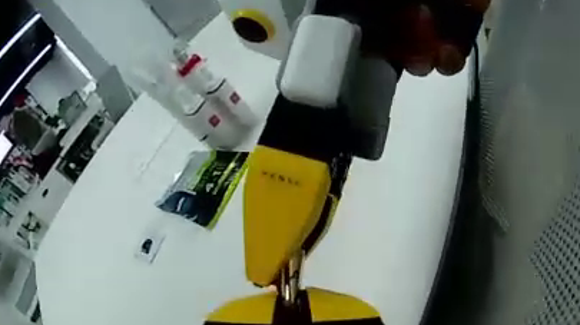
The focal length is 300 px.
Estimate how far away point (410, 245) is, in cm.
21.0
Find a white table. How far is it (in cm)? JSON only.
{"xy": [102, 281], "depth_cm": 40.1}
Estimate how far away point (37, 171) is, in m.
1.757
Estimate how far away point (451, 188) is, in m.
0.220
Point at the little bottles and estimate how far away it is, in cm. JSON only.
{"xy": [205, 89], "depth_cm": 38.9}
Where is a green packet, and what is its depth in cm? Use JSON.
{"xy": [205, 183], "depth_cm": 40.1}
